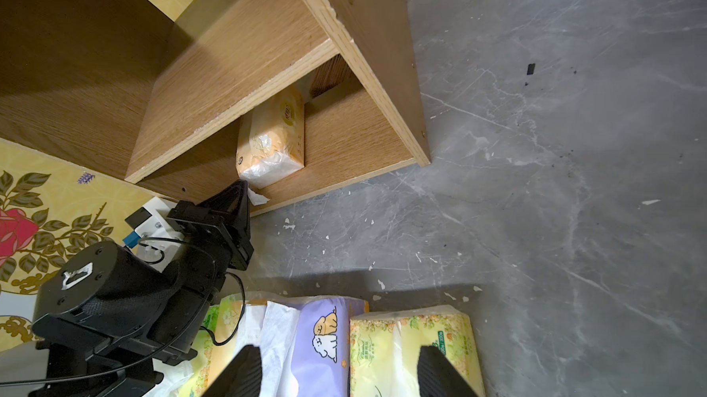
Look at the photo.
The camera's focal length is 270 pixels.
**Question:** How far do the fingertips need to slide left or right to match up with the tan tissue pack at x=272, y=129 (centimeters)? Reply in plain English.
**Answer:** Measured sideways from the fingers, the position of the tan tissue pack at x=272, y=129 is 8.2 cm to the left.

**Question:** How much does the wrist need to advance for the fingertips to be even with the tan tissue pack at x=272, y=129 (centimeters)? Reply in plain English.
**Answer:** Looking down the gripper's axis, the fingertips are behind the tan tissue pack at x=272, y=129 by 28.2 cm.

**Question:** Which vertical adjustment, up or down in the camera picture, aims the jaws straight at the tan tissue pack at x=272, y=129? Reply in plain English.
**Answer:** Pointing the TCP at the tan tissue pack at x=272, y=129 means moving it in the image up.

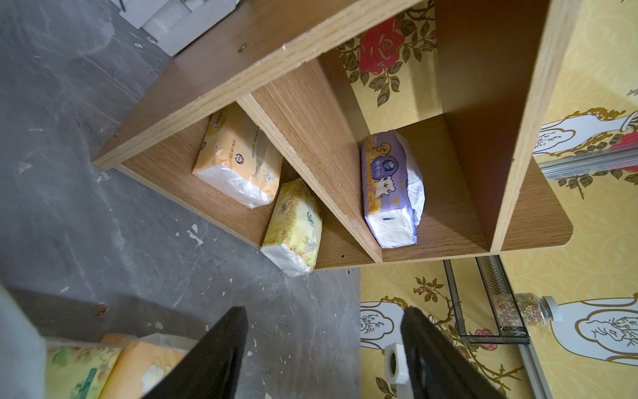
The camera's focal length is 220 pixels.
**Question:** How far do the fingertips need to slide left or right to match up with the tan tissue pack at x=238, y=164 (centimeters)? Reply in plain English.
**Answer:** Measured sideways from the fingers, the position of the tan tissue pack at x=238, y=164 is 9.3 cm to the left.

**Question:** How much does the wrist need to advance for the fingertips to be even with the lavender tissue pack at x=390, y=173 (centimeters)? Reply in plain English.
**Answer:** Looking down the gripper's axis, the fingertips are behind the lavender tissue pack at x=390, y=173 by 21.2 cm.

